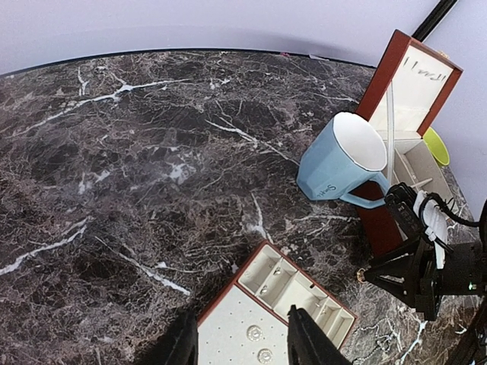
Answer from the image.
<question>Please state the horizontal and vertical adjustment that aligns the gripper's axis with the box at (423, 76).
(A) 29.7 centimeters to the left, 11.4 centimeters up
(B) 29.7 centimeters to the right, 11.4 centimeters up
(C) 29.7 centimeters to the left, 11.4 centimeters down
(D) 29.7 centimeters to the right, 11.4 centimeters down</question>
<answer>(B)</answer>
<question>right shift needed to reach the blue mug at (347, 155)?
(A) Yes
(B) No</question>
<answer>(A)</answer>
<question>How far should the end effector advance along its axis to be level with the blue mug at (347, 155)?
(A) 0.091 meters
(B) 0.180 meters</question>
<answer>(B)</answer>
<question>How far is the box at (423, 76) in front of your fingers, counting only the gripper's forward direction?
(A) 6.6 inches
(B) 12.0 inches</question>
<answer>(B)</answer>
